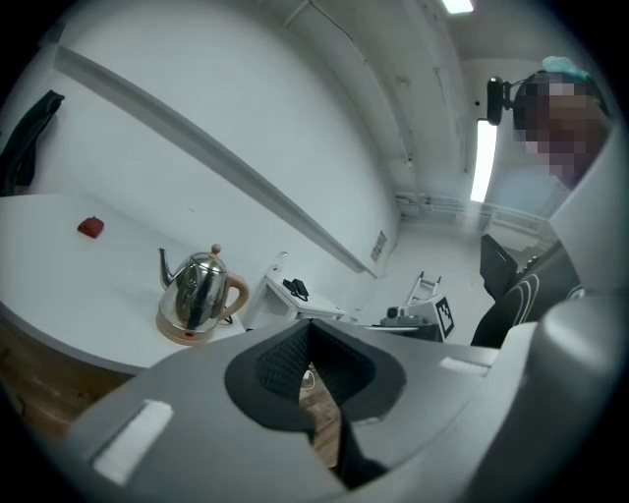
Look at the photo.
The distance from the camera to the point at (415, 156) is 1.83 m.
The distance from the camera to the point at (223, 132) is 0.76 m.
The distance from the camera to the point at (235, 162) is 0.98 m.
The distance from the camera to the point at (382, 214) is 2.43 m.
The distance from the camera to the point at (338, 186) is 1.57 m.
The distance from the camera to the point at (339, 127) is 1.36 m.
